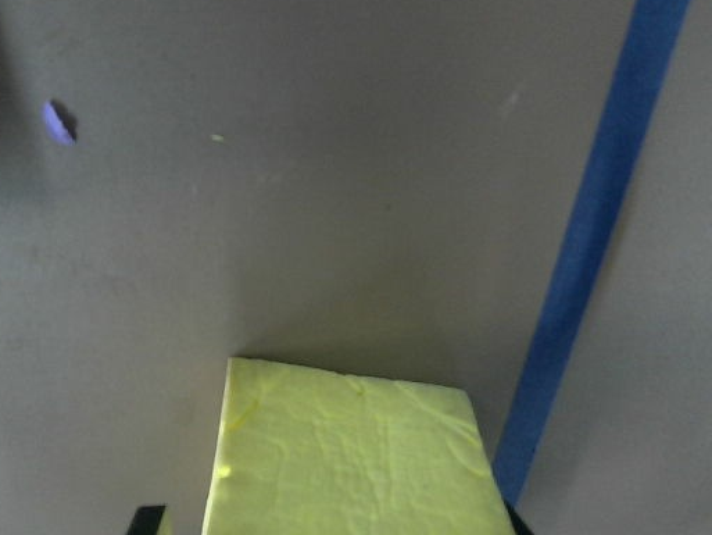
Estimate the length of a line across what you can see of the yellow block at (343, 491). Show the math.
True size ≈ 5.9 cm
Opposite edges: (211, 491), (497, 491)
Size in pixels = 497 − 211 = 286 px
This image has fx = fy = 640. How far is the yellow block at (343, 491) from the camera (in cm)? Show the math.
Distance = focal length × true size / size in pixels = 640 × 5.9 / 286 = 13.2 cm
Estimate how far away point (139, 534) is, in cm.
13.6
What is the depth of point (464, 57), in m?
0.127
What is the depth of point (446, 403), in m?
0.157
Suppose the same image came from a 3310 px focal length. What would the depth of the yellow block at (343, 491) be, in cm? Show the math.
Distance = focal length × true size / size in pixels = 3310 × 5.9 / 286 = 68.3 cm
